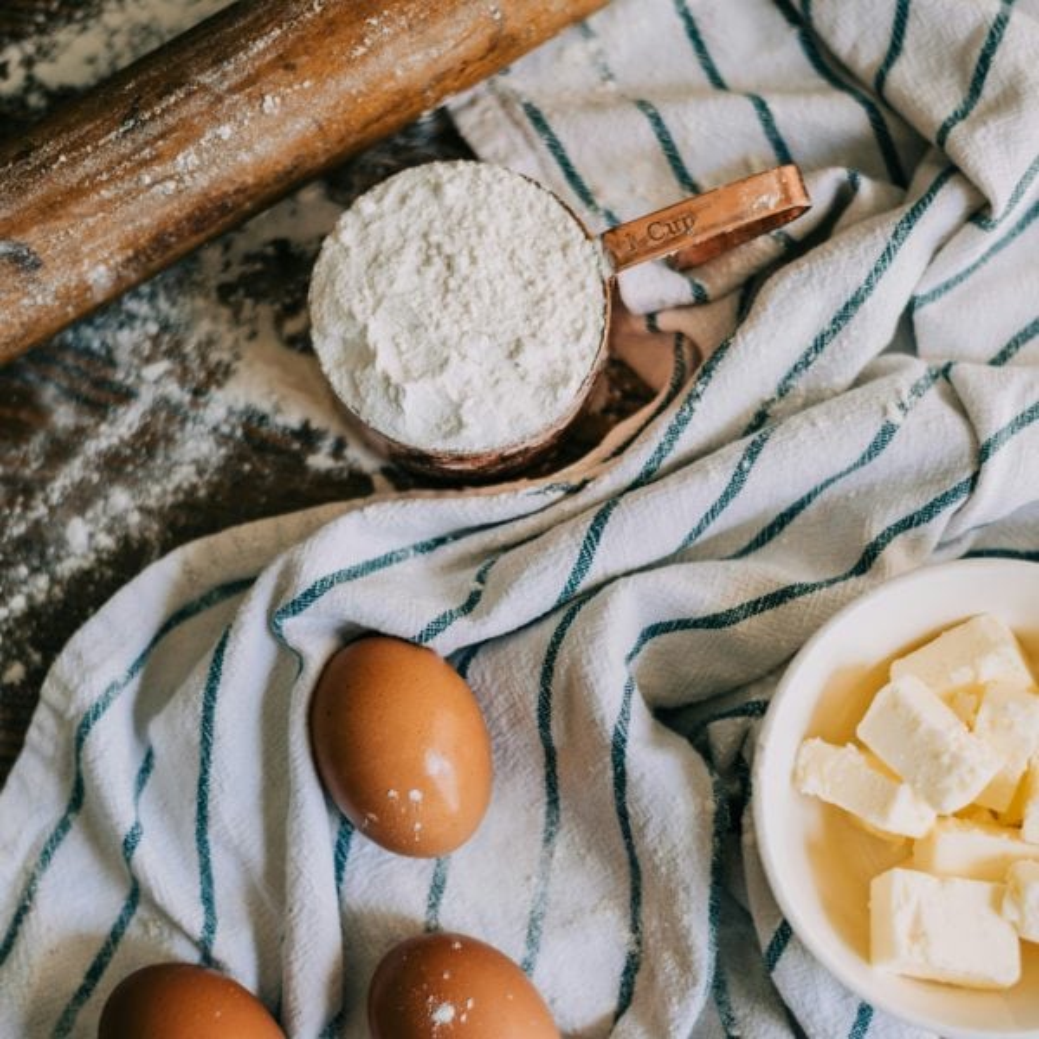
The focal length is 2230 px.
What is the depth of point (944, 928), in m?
0.541
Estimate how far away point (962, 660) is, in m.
0.554
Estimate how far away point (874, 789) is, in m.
0.550
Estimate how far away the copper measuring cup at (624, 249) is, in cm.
57.5
